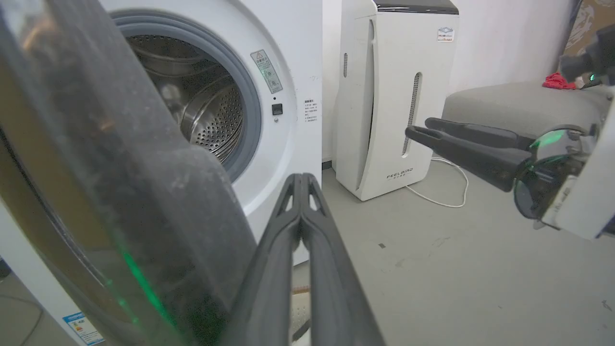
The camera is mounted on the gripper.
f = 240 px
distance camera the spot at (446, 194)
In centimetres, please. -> roughly 98.8 cm
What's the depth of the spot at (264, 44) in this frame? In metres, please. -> roughly 0.415 m
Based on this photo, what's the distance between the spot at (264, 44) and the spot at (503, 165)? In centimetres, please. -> roughly 39.9 cm
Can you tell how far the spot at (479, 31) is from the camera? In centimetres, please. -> roughly 113.7 cm
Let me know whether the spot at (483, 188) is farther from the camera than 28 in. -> yes
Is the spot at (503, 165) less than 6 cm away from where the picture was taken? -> no
